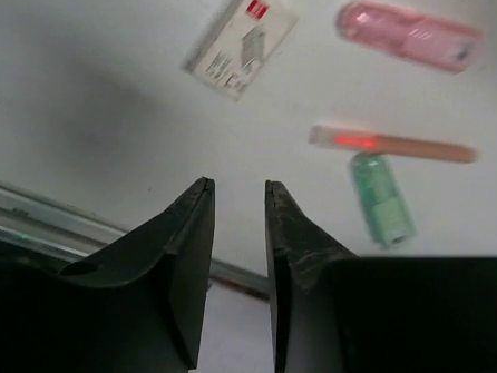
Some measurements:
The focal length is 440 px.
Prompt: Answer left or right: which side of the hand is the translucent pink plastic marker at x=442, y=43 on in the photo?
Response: right

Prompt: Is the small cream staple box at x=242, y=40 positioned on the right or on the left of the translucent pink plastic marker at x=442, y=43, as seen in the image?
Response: left

